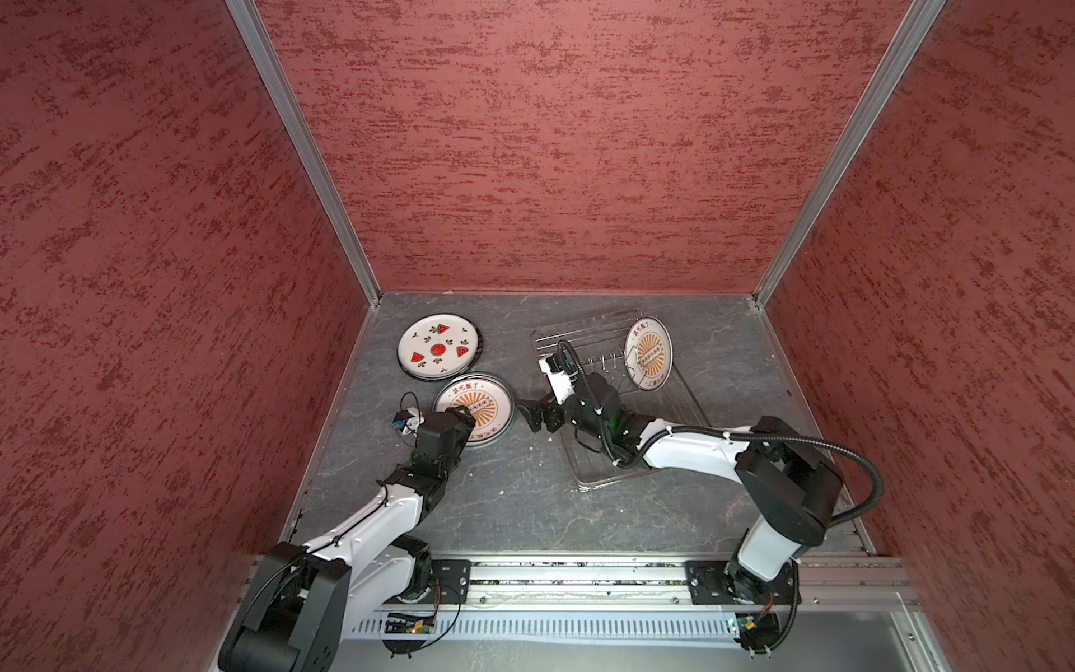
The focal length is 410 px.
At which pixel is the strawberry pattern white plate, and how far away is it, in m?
(434, 345), 1.079 m
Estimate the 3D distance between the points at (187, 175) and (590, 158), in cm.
74.4
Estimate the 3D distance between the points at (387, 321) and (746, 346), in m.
1.031
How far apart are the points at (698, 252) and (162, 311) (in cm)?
116.5
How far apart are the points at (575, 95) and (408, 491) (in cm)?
80.7
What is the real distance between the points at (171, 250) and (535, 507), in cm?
75.8
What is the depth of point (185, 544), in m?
0.623
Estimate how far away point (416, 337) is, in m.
1.100
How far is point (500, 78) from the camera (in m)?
0.814
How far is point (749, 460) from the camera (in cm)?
48.1
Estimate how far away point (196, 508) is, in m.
0.641
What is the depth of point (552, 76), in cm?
81.1
